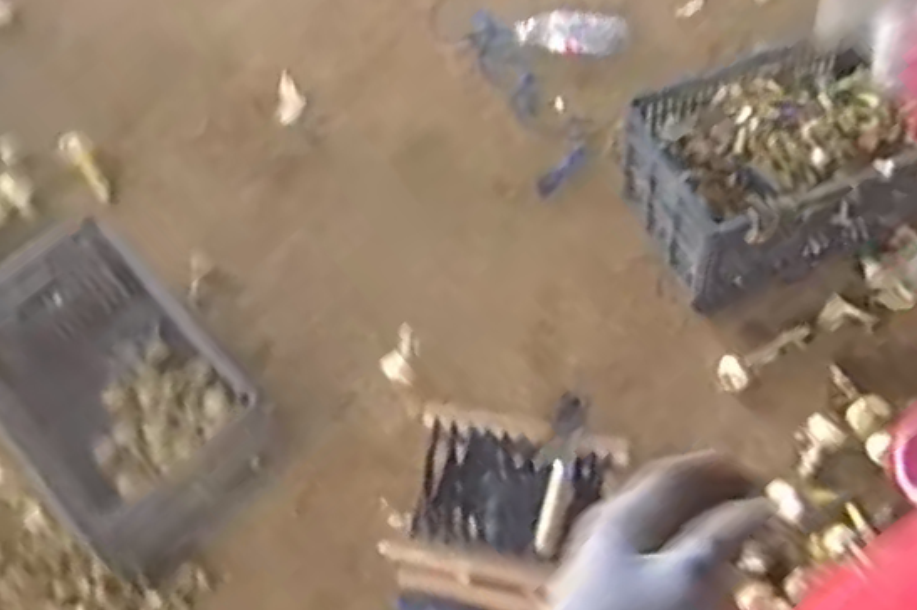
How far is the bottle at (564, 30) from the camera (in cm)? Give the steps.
Endpoints: (514, 28), (627, 39)
Physical size ≈ 22.0 cm
Size in pixels = √((627 - 514)² + (39 - 28)²) = 114 px
Focal length ≈ 950 px
Depth = focal length · physical size / size in pixels = 950 · 22.0 / 114 = 183.3 cm
